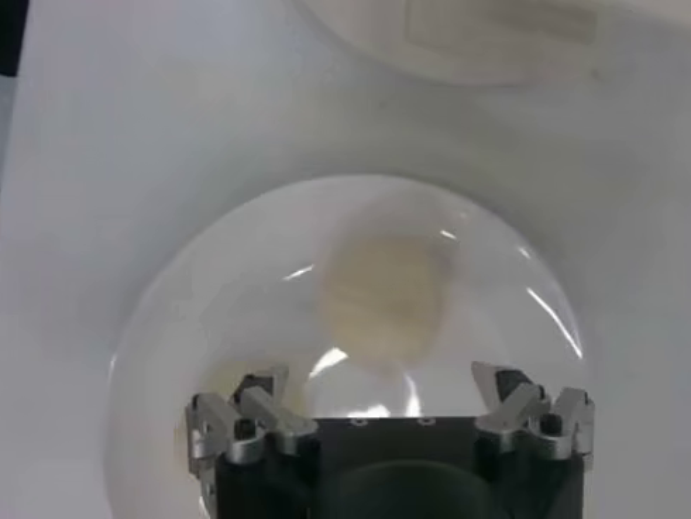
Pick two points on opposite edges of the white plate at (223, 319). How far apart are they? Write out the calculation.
Physical span ≈ 29.3 cm
Opposite edges: (110, 396), (534, 252)
Span in the image = √((534 − 110)² + (396 − 252)²) = 448 px
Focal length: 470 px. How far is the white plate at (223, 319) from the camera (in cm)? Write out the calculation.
Distance from the camera = focal length × physical span / span in the image = 470 × 29.3 / 448 = 30.7 cm
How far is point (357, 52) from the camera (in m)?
0.304
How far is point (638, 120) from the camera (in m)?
0.339
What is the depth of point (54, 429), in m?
0.282
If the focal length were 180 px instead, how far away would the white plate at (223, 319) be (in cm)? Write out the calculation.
Distance from the camera = focal length × physical span / span in the image = 180 × 29.3 / 448 = 11.8 cm
